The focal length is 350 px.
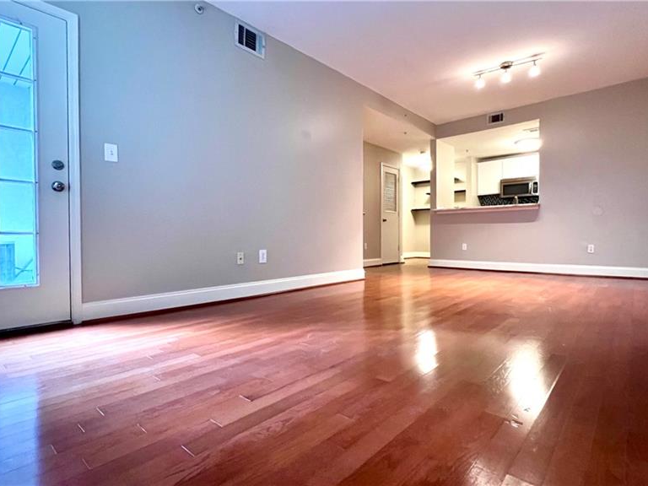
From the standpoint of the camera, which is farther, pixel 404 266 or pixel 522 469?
pixel 404 266

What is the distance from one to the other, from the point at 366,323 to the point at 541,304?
1.51m

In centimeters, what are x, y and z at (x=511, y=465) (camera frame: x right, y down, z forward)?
(41, 49, 76)

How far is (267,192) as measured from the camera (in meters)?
3.09

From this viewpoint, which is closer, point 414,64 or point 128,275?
point 128,275

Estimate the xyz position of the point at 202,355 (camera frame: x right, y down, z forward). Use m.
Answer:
(-0.53, 0.49, 1.54)

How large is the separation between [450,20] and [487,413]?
9.92 ft

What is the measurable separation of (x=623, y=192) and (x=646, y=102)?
103 cm

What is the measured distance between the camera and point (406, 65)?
366 cm

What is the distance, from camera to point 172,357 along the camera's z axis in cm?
152

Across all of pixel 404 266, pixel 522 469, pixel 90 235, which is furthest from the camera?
pixel 404 266

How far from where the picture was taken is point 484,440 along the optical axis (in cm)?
86

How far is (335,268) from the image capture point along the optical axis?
3830 millimetres

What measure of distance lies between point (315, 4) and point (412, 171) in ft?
18.9

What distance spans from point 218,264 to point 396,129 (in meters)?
3.66

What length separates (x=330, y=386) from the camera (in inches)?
47.0

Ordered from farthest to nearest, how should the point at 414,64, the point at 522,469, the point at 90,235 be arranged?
the point at 414,64 → the point at 90,235 → the point at 522,469

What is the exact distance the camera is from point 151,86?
236 cm

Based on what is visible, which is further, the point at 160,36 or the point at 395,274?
the point at 395,274

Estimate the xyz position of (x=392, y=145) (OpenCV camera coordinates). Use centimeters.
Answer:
(125, -175, 630)

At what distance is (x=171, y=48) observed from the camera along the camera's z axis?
2460 mm

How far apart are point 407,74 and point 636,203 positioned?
10.1 feet

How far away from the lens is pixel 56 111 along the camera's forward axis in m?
2.00
